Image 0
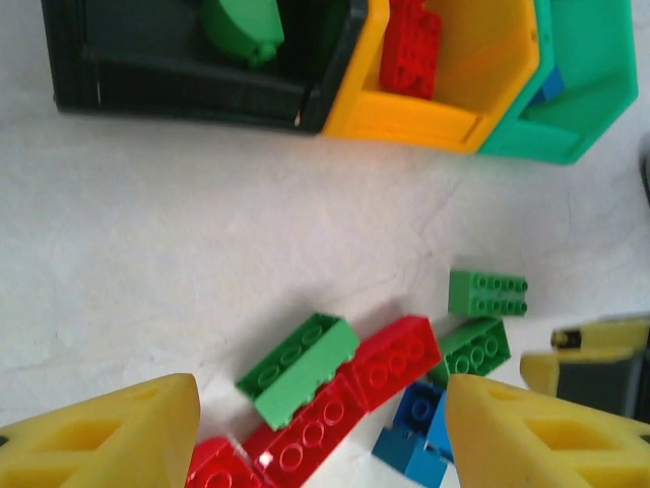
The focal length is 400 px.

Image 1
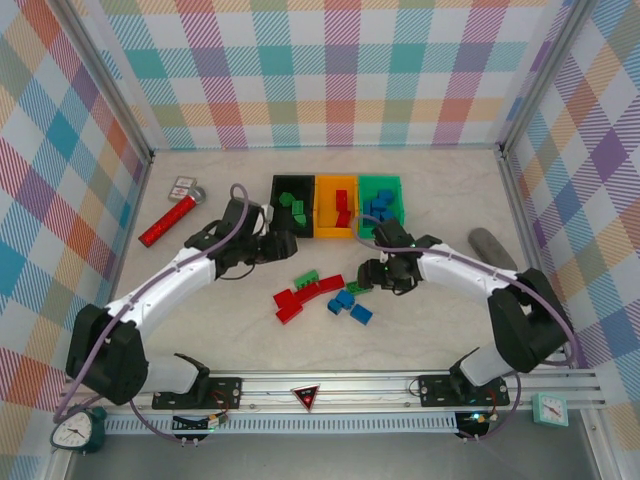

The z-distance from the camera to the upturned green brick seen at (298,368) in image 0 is 20.0 cm.
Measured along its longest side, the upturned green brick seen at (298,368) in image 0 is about 6.4 cm.
